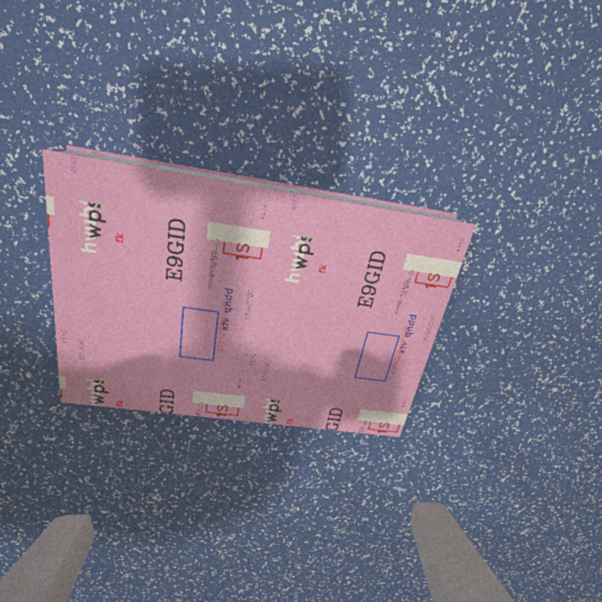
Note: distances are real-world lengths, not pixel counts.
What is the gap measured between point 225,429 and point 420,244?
16.2 centimetres

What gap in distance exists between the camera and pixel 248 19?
169 mm

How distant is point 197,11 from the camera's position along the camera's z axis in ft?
0.55

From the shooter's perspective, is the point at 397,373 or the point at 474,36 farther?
the point at 397,373

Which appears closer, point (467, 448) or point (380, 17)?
point (380, 17)

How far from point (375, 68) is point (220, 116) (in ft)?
0.23

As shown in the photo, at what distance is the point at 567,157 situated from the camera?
0.654 feet

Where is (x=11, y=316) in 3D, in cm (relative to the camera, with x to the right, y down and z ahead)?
(-15.3, 0.8, 21.9)

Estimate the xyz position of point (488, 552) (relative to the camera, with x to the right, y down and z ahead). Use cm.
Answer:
(14.7, 19.7, 32.4)

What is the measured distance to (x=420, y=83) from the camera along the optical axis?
182 millimetres

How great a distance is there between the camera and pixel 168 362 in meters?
0.21

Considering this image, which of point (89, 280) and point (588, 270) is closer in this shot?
point (89, 280)

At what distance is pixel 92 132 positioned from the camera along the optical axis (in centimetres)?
18.4

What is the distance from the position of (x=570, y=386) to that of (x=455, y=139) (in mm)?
174

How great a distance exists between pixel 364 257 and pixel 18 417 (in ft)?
0.73

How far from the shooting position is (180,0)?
165mm

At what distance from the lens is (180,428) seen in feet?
0.84
